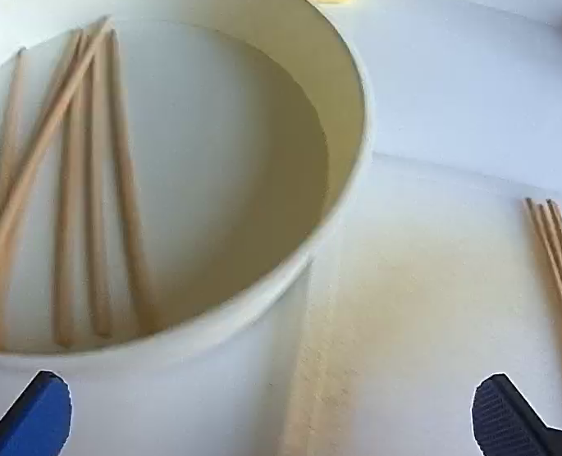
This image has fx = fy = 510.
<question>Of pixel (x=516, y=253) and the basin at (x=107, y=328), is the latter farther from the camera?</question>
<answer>No.</answer>
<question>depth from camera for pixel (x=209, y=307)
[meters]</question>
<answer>0.237 meters.</answer>
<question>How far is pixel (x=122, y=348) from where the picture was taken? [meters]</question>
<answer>0.165 meters.</answer>
